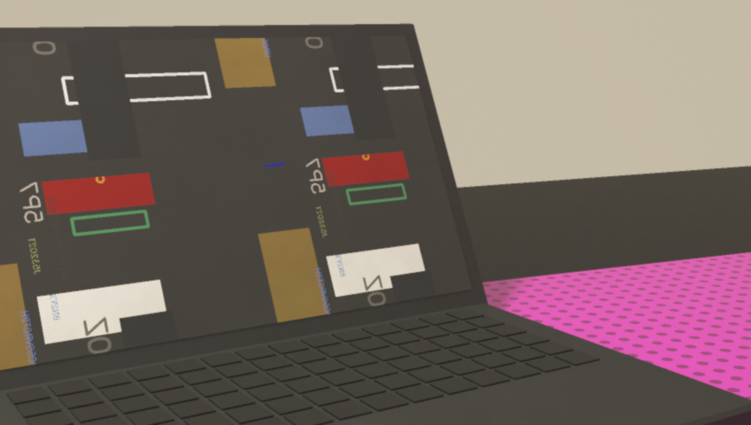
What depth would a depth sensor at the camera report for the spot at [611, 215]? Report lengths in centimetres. roughly 436.2 cm
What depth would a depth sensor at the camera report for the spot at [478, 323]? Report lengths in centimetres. roughly 58.4 cm
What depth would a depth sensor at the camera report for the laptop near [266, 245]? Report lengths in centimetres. roughly 57.3 cm
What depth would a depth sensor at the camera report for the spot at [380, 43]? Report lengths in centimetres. roughly 65.2 cm
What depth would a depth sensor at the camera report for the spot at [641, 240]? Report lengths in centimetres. roughly 386.5 cm
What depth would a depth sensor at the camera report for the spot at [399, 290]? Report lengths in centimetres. roughly 60.5 cm
